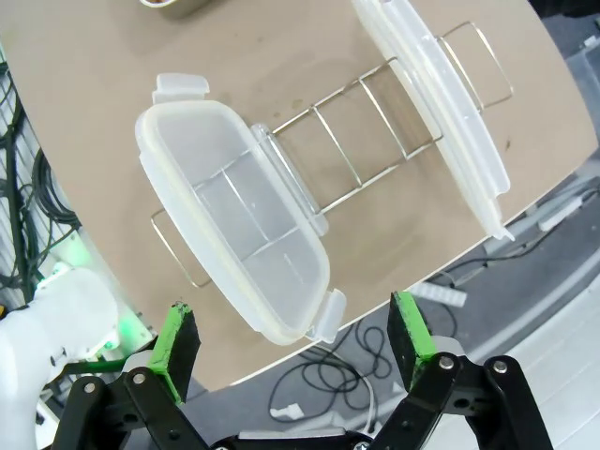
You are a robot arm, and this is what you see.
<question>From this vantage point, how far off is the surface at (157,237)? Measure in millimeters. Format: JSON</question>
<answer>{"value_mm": 354}</answer>
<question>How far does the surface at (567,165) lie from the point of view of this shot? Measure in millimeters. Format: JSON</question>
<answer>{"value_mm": 309}</answer>
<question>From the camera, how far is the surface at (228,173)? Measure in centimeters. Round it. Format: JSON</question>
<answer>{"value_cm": 24}</answer>
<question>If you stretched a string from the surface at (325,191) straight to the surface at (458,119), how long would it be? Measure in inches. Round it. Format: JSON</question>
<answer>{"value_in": 7}</answer>
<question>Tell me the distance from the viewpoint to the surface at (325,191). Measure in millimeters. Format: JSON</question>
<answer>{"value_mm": 332}</answer>
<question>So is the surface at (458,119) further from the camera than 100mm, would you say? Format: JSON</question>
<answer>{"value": true}</answer>
